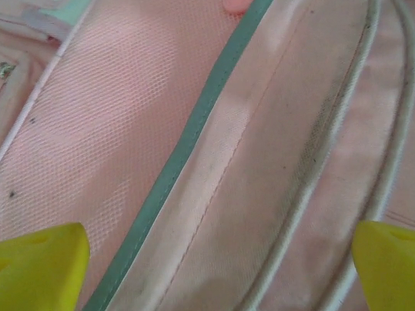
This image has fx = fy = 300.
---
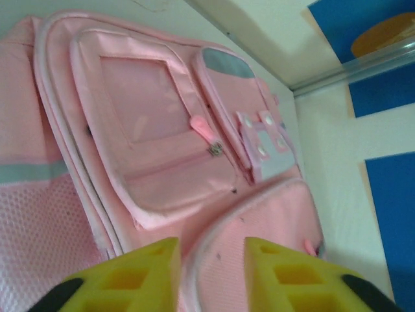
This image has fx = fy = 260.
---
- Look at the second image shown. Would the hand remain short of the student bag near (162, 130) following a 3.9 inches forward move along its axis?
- Yes
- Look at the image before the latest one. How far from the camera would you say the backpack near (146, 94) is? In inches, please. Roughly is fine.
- 6 inches
